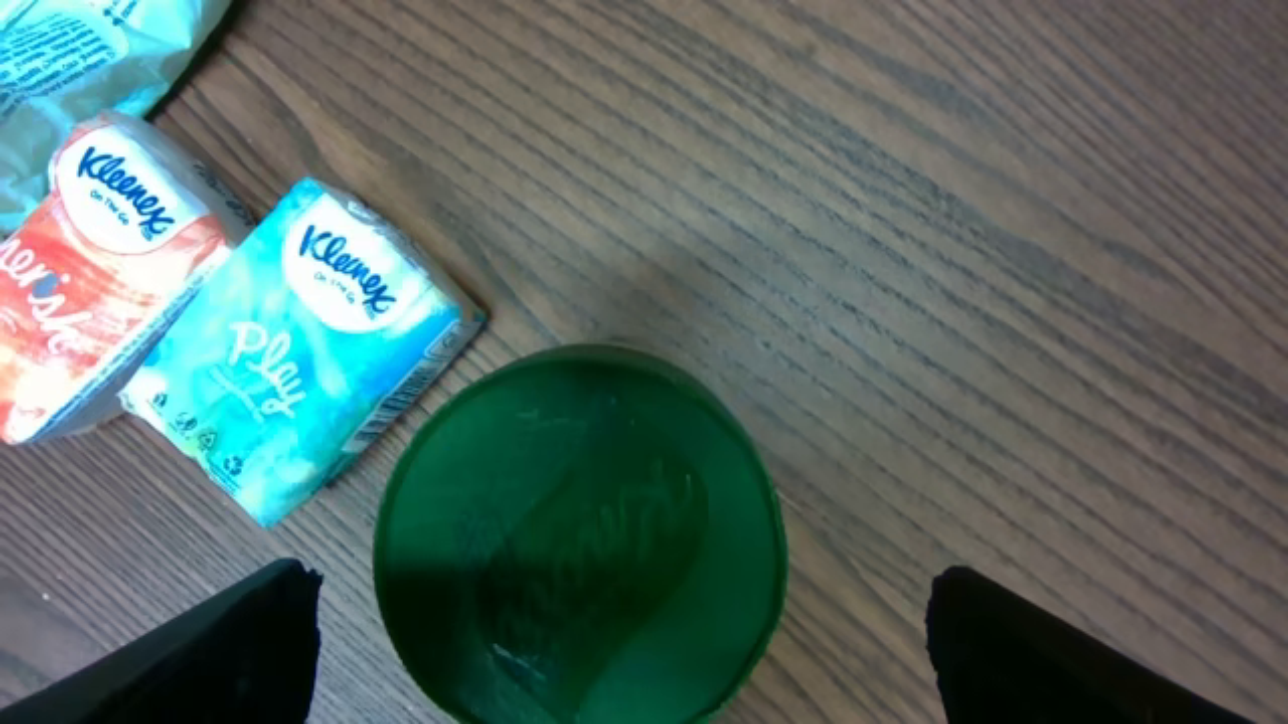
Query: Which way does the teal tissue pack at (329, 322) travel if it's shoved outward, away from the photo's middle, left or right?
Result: left
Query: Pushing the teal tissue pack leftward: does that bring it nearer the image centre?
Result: no
